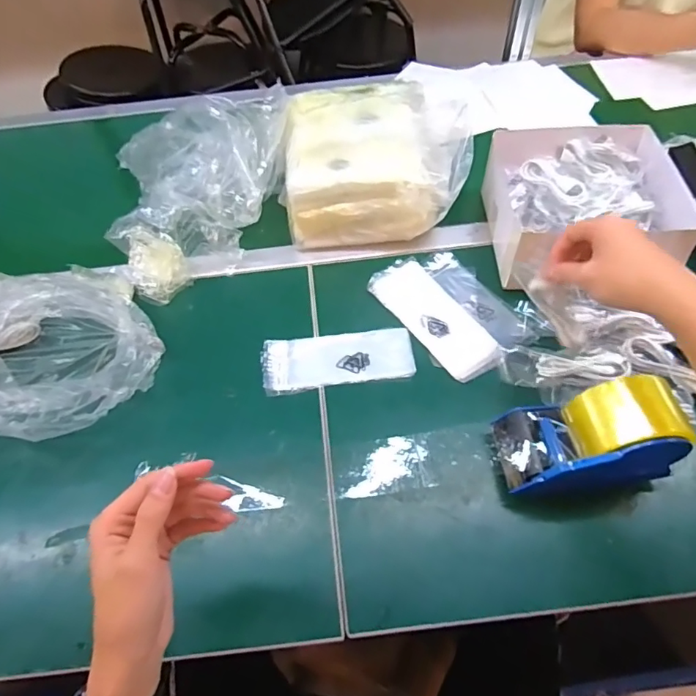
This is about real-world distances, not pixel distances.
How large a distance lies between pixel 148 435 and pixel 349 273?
0.322m

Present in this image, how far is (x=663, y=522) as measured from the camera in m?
0.468

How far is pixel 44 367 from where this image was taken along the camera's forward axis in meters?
0.615

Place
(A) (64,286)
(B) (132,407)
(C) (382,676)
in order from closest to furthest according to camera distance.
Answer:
(A) (64,286), (B) (132,407), (C) (382,676)

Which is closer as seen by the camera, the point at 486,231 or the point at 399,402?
the point at 399,402

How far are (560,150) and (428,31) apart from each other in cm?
144.0

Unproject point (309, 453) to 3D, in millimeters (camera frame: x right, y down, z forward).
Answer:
(-41, 111, 524)

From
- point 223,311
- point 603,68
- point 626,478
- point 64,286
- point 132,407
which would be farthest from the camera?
point 603,68

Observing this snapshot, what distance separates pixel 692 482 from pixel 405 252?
410 mm

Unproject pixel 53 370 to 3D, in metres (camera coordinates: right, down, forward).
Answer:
(-0.355, 0.027, 0.594)

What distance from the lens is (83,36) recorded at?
5.785ft

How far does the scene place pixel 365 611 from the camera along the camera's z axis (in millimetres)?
434

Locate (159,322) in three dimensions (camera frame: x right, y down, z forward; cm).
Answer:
(-24.9, -3.3, 65.3)

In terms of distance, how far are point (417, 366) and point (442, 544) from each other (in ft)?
0.642

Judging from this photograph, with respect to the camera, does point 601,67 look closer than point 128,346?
No

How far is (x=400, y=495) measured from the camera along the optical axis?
48.2 cm

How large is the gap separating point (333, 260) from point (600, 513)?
0.433 meters

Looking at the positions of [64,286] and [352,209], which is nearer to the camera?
[64,286]

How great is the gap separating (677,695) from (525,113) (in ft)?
4.091

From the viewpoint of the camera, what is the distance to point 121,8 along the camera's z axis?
167.5 cm

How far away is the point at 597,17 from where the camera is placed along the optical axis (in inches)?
38.62

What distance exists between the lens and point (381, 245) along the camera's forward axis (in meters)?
0.697

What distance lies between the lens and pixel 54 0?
5.322 feet
